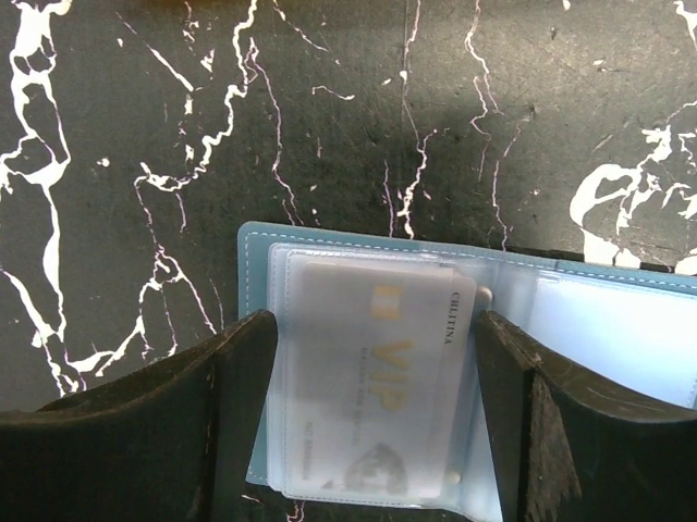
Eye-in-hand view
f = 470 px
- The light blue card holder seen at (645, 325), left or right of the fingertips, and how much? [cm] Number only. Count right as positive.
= +8.5
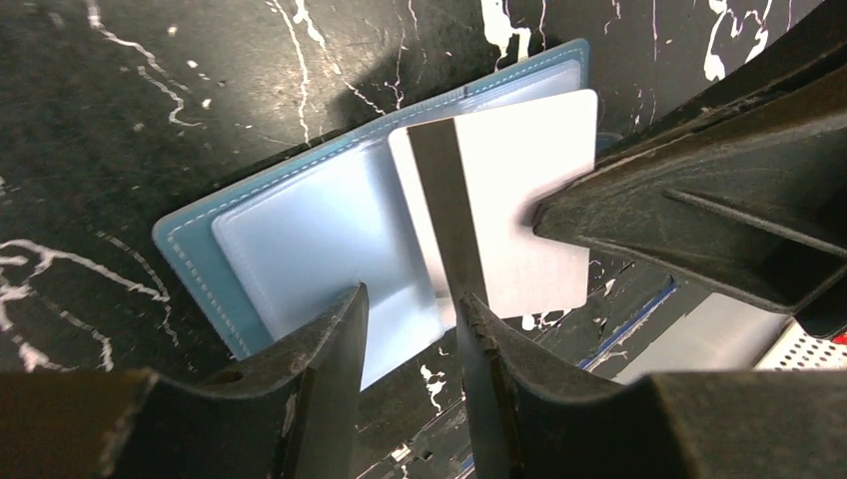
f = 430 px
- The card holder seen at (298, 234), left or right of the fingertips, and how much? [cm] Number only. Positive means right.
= -3.2
